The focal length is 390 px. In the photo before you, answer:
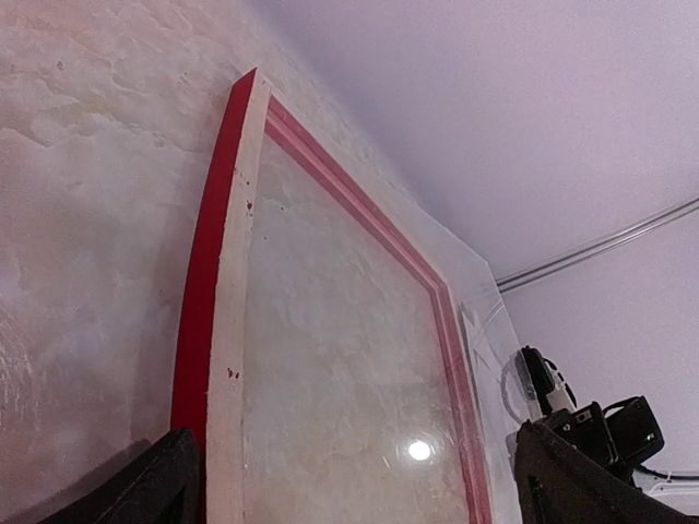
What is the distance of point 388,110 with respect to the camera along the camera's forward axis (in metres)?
0.471

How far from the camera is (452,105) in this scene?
472 mm

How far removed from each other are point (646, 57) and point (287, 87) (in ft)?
1.717

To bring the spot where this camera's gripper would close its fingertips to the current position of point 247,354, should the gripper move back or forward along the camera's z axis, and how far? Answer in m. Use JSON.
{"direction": "forward", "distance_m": 0.061}

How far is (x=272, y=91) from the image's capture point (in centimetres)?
23.0

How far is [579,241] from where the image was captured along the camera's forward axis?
0.847 meters

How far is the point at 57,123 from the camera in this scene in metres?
0.105

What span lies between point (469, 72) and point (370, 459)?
0.440 metres

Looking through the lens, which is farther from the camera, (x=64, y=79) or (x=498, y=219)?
(x=498, y=219)

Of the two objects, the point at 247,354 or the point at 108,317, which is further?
the point at 247,354

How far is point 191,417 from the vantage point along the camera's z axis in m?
0.107

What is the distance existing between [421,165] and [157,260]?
491 millimetres

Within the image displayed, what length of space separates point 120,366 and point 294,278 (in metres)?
0.116

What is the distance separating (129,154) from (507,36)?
439 millimetres

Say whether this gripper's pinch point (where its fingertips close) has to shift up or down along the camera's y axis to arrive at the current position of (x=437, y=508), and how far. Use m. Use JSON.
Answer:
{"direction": "down", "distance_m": 0.140}

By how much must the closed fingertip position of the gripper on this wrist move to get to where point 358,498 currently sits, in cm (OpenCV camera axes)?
(0.3, 7.4, 8.4)

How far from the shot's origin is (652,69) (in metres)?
0.414

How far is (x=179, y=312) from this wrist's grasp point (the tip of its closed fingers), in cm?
8.2

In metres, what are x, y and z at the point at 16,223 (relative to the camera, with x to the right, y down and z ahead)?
(-0.099, -0.012, 0.084)

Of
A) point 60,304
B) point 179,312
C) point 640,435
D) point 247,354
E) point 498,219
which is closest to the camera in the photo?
point 60,304

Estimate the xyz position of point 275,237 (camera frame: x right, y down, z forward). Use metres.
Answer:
(-0.041, -0.014, 0.207)

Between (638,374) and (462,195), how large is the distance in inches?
24.20

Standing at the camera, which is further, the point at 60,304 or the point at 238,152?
the point at 238,152

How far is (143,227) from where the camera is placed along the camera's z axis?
131 millimetres

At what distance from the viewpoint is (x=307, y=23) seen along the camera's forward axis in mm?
350

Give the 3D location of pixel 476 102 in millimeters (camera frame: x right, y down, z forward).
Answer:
(170, -216, 470)

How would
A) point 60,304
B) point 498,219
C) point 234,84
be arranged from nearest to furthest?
1. point 60,304
2. point 234,84
3. point 498,219
